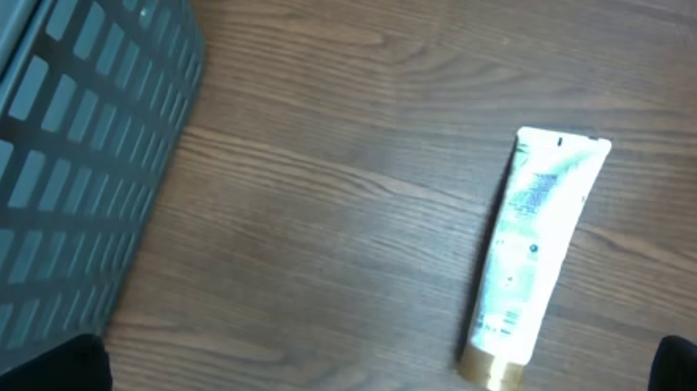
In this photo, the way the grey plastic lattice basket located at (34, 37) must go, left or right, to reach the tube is right.
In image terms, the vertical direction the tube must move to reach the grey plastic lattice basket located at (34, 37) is up.
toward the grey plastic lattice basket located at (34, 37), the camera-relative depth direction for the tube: closer
